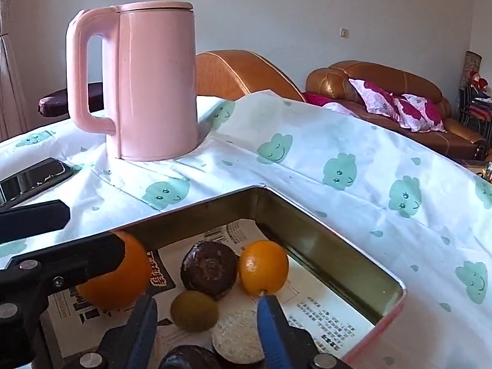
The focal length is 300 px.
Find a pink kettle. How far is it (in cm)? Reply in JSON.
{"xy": [148, 60], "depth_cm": 32.0}
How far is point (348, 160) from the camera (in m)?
0.351
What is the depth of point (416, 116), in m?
2.020
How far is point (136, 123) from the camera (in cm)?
36.4
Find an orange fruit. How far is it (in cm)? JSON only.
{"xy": [116, 289], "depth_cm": 16.9}
